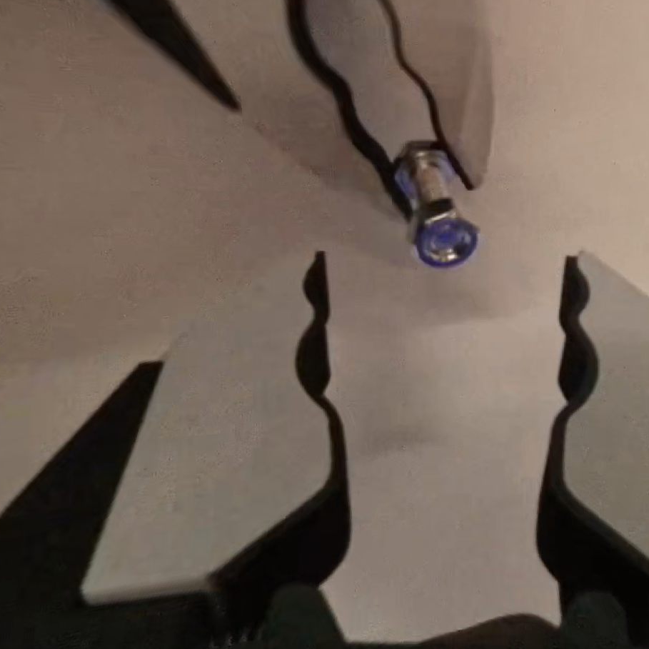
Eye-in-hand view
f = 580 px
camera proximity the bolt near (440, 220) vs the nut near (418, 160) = The bolt
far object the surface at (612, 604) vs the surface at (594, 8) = The surface at (594, 8)
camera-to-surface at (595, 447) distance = 7.0 cm
